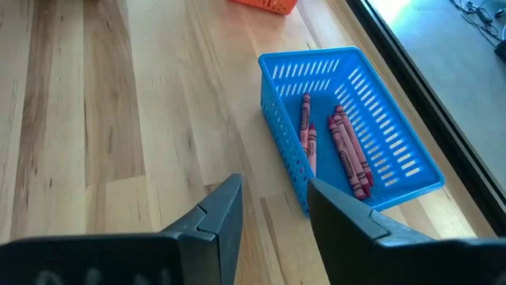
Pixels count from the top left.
If the goal is to get the blue basket near column 333, row 74 nearer the photo's vertical midline, should I tap its right or left side? Format: JSON
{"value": "right"}
If this photo were printed as a transparency, would the blue basket near column 333, row 74 appear on the left or right when viewed face-up? Format: JSON
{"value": "right"}
